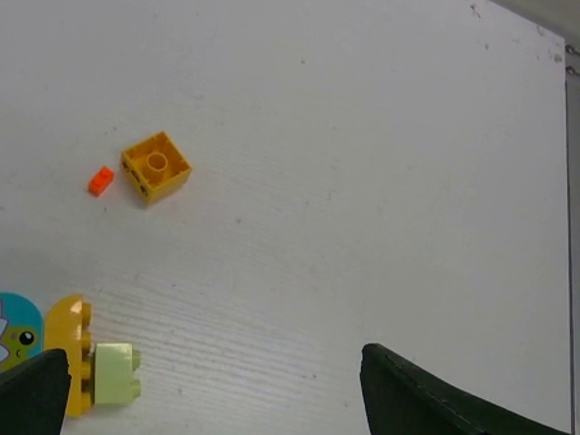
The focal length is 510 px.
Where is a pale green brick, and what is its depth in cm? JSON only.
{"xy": [117, 374], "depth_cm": 26.0}
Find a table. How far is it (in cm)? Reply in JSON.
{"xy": [333, 173], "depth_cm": 37.3}
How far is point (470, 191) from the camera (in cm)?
40.8
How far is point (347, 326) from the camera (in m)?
0.341
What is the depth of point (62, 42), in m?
0.339
